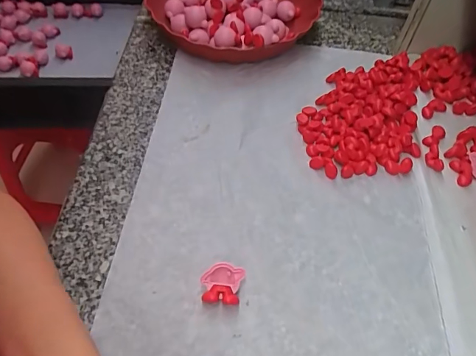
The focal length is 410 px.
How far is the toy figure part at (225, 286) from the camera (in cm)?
36.0
